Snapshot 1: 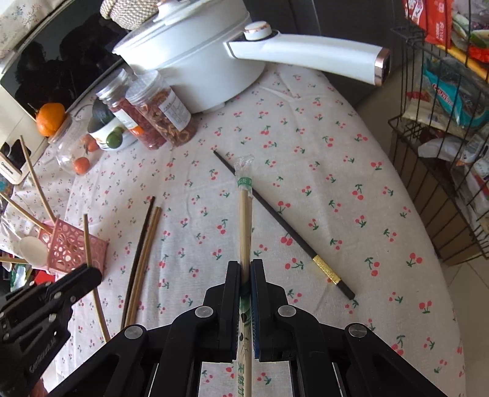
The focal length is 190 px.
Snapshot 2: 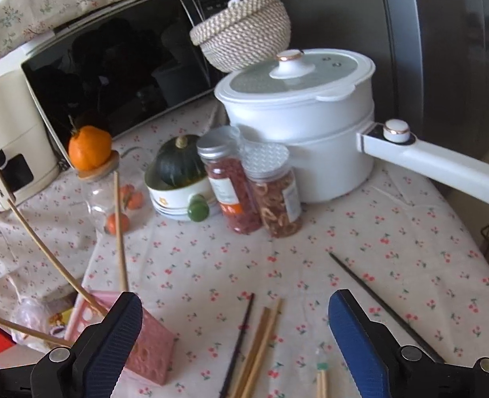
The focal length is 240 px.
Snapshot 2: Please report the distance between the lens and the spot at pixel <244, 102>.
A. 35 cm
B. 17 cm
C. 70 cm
A
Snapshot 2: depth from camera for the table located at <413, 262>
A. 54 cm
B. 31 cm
B
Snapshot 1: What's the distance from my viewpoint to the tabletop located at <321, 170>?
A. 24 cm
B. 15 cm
A
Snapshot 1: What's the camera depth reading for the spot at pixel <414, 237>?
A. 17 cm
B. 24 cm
A
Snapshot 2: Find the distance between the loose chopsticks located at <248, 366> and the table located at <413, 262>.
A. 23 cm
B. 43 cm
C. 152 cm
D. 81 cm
A
